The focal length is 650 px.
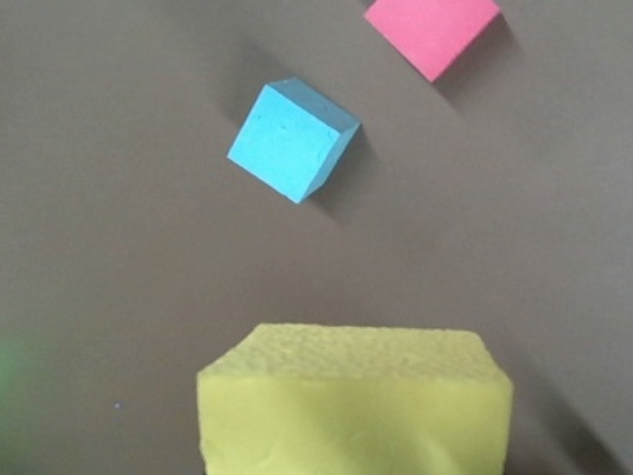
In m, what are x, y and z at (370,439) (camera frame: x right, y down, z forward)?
(0.011, 0.039, 0.123)

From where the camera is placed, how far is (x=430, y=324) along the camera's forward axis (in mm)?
516

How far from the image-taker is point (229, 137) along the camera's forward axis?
51.9 cm

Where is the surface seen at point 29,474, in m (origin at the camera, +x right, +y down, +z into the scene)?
(-0.288, 0.240, 0.689)

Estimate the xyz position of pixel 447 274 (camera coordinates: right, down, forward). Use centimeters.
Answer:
(10.3, 2.9, 49.9)

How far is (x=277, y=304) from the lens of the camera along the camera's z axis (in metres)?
0.550

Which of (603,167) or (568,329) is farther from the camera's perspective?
(568,329)

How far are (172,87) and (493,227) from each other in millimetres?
270

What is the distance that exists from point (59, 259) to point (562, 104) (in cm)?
44.2

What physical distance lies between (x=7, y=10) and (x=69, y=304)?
0.813 ft

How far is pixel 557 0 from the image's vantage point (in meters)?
0.420

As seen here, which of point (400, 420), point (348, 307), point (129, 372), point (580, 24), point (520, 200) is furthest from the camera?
point (129, 372)

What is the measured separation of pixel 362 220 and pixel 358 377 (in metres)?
0.386

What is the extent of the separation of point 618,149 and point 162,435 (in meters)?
0.476

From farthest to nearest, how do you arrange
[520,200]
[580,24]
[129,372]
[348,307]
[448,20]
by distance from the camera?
1. [129,372]
2. [348,307]
3. [520,200]
4. [580,24]
5. [448,20]

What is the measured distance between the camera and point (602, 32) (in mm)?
417

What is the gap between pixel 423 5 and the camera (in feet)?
1.286

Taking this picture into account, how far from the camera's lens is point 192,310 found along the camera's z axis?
0.575m

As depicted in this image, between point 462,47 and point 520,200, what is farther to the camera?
point 520,200

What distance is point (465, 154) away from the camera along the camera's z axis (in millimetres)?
469

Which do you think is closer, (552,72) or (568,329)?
(552,72)

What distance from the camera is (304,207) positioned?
51.8 cm

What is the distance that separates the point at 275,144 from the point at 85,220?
221mm
